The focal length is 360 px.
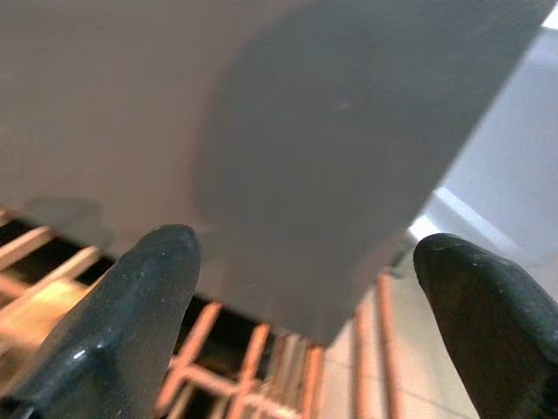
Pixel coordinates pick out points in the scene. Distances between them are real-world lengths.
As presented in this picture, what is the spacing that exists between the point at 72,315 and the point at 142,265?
15mm

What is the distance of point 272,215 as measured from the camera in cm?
23.2

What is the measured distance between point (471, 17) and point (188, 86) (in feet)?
0.48

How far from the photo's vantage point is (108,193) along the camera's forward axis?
9.95 inches

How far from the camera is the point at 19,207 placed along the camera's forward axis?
0.919 feet

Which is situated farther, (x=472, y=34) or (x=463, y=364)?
(x=472, y=34)

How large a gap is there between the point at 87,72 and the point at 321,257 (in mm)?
185

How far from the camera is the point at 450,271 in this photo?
3.33 inches

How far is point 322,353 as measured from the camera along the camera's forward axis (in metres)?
0.29

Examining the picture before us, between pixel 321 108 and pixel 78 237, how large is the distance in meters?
0.22

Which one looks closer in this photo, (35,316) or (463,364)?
(463,364)

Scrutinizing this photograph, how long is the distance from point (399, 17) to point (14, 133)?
10.05 inches

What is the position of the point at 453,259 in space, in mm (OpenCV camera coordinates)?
(41, 12, 85)

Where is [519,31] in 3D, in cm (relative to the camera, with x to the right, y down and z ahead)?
(10.7, -8.1, 15.9)

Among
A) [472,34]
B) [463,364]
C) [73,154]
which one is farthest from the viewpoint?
[73,154]

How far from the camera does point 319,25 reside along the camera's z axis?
6.84 inches

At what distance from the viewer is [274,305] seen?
272mm

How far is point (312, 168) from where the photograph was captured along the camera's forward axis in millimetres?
210

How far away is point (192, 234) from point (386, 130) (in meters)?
0.14

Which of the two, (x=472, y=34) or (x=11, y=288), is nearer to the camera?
(x=472, y=34)

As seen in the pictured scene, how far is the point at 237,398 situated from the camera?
0.25 m

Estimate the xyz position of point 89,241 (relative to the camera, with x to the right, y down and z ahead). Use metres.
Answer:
(-0.153, 0.024, 0.282)

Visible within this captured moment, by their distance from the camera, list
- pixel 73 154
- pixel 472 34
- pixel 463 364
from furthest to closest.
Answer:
1. pixel 73 154
2. pixel 472 34
3. pixel 463 364
